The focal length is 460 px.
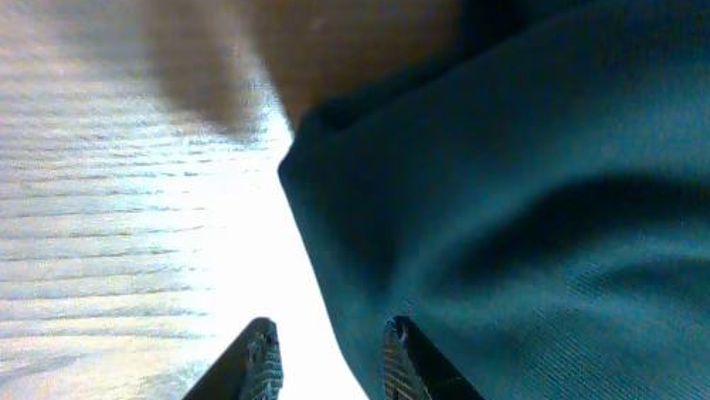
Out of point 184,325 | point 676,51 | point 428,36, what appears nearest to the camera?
point 676,51

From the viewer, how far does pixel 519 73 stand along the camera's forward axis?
98 millimetres

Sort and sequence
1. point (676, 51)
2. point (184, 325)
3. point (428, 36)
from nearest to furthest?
point (676, 51)
point (428, 36)
point (184, 325)

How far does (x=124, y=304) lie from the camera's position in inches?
5.53

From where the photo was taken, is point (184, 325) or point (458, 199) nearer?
point (458, 199)

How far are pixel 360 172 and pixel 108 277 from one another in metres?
0.090

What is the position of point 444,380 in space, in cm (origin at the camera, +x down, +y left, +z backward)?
(2.6, -1.3, -6.8)

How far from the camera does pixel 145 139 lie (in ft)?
0.388

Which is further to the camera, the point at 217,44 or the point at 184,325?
the point at 184,325

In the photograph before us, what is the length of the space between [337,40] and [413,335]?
7.3 cm

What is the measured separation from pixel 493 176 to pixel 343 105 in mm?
44

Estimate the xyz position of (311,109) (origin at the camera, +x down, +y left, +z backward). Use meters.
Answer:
(-0.024, 0.012, -0.120)

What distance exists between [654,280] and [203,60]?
0.391ft

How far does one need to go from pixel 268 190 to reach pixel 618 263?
0.089m

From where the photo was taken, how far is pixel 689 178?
0.103m

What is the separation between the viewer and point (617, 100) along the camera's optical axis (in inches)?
3.75

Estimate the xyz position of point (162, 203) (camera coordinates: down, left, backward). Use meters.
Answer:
(0.001, 0.055, -0.127)

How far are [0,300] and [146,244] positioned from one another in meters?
0.048

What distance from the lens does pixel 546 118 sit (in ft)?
0.317

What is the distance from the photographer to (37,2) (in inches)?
3.91

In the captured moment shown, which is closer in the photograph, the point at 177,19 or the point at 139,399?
the point at 177,19

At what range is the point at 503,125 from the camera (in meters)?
0.097

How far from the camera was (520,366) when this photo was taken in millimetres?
114
